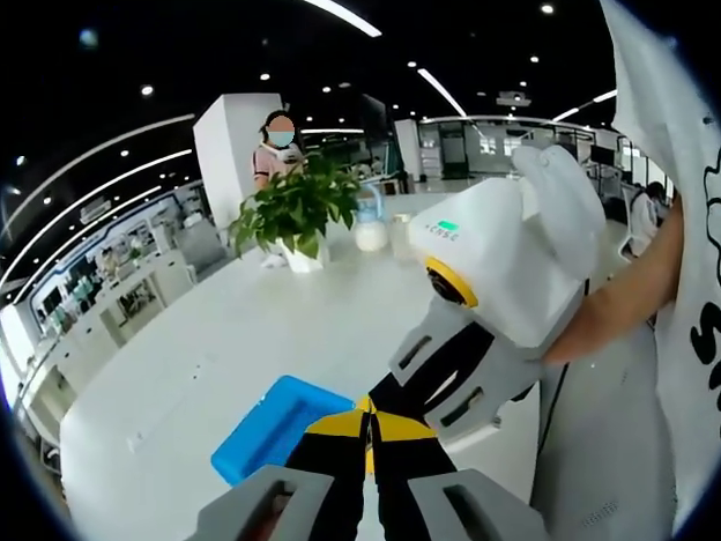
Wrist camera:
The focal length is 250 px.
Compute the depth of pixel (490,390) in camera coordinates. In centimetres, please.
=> 9.4 cm
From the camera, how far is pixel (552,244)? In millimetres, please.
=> 65 mm
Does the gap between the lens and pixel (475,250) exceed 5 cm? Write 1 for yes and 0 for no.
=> 1
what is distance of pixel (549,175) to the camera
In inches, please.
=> 2.5 in
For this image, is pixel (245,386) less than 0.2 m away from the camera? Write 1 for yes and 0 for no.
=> 0
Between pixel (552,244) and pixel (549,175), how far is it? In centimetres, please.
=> 2.6 cm
